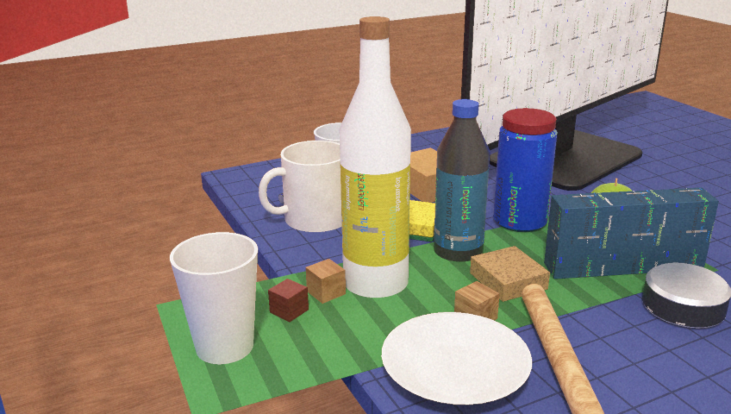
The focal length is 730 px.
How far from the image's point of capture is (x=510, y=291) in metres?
0.810

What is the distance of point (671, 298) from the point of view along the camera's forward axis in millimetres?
757

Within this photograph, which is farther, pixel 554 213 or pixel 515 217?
pixel 515 217

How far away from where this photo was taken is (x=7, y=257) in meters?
2.389

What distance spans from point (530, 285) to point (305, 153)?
1.227 ft

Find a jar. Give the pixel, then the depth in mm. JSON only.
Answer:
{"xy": [524, 169], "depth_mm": 916}

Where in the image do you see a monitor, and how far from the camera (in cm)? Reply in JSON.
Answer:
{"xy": [561, 71], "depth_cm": 109.1}

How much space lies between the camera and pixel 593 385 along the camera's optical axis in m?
0.683

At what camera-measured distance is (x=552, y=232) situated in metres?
0.848

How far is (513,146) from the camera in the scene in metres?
0.911

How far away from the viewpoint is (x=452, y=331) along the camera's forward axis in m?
0.742

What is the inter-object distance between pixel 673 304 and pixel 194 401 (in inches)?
19.24

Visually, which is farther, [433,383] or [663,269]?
[663,269]

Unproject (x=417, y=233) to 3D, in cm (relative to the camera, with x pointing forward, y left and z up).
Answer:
(93.9, -6.7, -3.4)

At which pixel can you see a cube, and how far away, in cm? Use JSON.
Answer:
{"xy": [288, 300], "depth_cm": 76.7}

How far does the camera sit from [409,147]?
77.1cm

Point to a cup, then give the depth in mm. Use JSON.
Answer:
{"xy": [218, 294], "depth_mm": 672}

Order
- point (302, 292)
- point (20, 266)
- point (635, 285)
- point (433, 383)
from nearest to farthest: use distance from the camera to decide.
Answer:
point (433, 383) → point (302, 292) → point (635, 285) → point (20, 266)

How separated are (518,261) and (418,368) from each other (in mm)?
211

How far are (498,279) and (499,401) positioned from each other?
6.93 inches

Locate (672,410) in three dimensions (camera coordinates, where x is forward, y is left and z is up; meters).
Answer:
(0.652, -0.274, -0.181)
